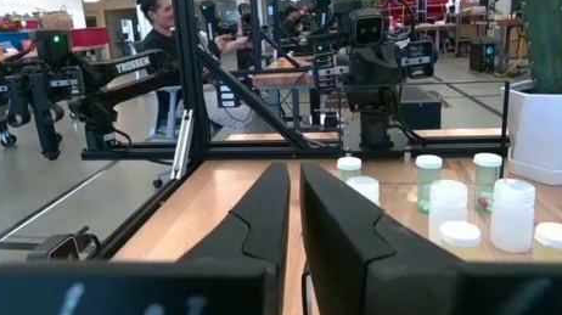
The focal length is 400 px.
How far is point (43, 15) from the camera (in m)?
4.407
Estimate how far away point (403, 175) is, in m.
0.670
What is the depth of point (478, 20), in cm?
518.3
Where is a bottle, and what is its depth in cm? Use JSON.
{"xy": [513, 191], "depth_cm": 35.3}
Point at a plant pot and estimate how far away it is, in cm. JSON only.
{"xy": [560, 123], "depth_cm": 57.0}
